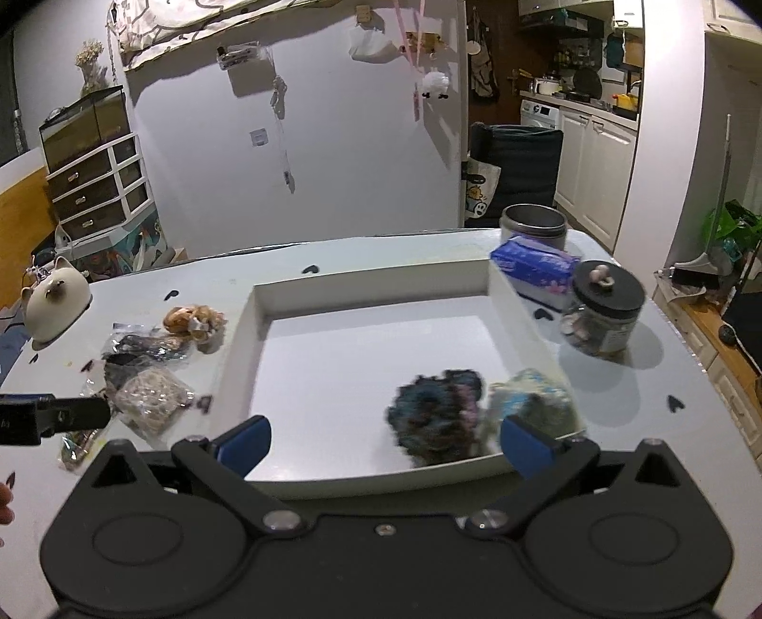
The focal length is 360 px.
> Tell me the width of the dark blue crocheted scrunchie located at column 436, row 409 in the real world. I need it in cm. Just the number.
8.4
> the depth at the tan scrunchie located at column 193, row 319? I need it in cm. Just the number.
42.0
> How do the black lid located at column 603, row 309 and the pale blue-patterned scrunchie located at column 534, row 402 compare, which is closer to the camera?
pale blue-patterned scrunchie
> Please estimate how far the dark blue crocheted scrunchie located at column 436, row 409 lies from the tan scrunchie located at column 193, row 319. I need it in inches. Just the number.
13.3
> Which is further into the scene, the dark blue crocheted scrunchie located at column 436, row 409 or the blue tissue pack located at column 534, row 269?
blue tissue pack
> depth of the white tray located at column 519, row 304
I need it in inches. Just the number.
15.0
